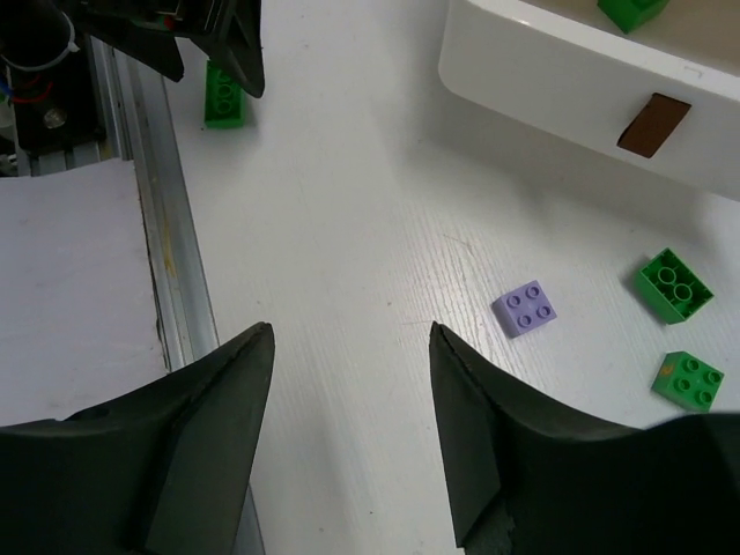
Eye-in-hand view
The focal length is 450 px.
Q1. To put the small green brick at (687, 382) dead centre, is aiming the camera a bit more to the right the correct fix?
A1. yes

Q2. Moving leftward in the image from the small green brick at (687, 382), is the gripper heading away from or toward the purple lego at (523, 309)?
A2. toward

